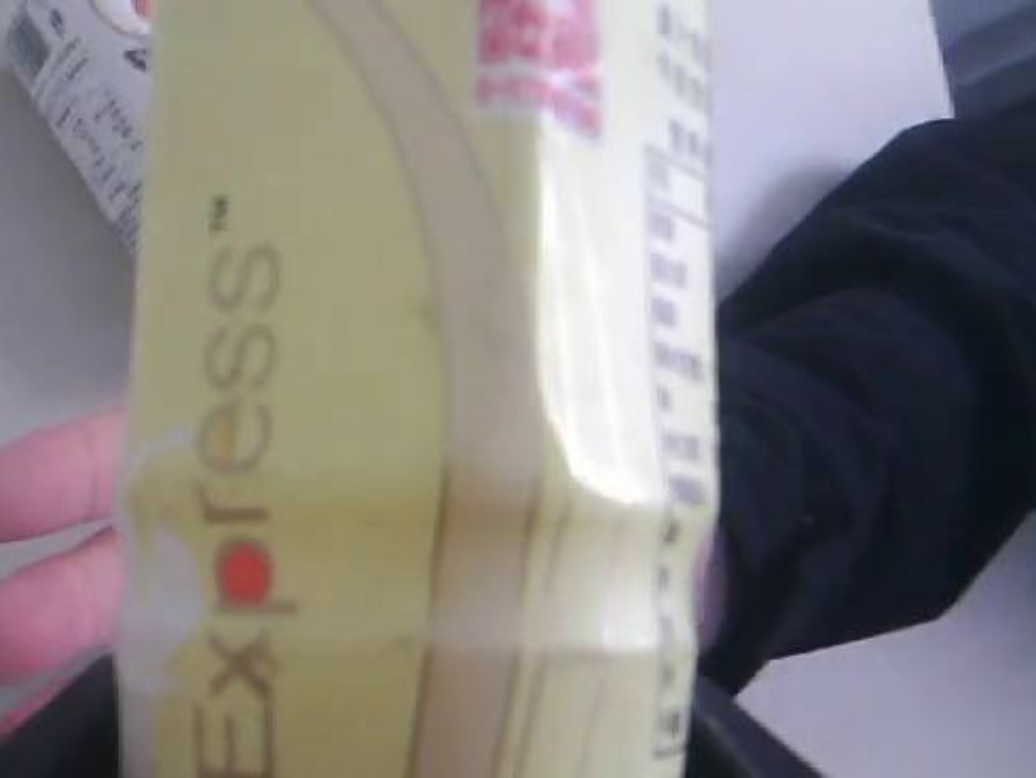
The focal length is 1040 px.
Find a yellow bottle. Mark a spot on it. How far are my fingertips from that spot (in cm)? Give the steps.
Where the fingertips would meet: at (410, 737), depth: about 12.0 cm
Yellow bottle: at (400, 487), depth: about 8.2 cm
Ahead = object depth - fingertip depth = 8.2 - 12.0 = -3.8 cm
Right of the fingertips: about -0.1 cm
Down from the fingertips: about -3.0 cm
Straight-line distance = sqrt(ahead^2 + right^2 + down^2) = sqrt((-3.8)^2 + (-0.1)^2 + (-3.0)^2) = 4.8 cm
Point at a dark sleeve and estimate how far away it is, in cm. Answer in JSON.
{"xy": [908, 381], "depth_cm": 36.8}
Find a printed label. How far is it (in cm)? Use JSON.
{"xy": [79, 96], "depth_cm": 27.9}
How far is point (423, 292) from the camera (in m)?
0.084
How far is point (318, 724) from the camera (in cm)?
8.2
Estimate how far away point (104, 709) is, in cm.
10.0
